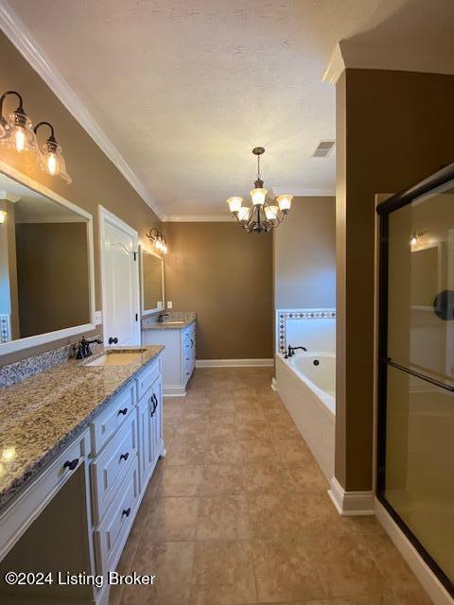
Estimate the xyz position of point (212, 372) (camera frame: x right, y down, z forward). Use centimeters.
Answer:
(-25, 119, 449)

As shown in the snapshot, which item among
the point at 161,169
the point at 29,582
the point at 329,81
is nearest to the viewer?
the point at 29,582

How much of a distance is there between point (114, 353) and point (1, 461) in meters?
1.43

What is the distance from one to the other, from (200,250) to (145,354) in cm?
318

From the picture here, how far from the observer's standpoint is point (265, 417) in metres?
2.86

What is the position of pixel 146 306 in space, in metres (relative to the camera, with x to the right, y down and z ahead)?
(-1.09, 0.06, 3.58)

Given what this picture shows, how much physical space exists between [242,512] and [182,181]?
330cm

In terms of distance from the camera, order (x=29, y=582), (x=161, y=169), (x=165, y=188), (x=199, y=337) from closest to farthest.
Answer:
(x=29, y=582) < (x=161, y=169) < (x=165, y=188) < (x=199, y=337)

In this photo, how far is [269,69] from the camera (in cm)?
161

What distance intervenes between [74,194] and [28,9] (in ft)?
2.89

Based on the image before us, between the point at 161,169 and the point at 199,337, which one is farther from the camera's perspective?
the point at 199,337

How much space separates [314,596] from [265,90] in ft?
9.14

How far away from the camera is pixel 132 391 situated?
1518 millimetres

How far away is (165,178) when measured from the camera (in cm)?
316

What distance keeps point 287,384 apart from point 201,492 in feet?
5.13

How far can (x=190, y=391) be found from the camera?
363 centimetres

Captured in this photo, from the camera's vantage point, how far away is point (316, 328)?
367 centimetres

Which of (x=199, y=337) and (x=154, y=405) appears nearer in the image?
(x=154, y=405)

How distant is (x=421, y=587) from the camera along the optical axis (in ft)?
3.92

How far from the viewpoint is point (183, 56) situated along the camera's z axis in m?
1.52

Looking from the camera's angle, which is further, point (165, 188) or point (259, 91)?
point (165, 188)

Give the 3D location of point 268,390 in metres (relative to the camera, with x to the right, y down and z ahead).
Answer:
(0.57, 1.22, 3.66)

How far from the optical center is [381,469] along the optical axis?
157cm
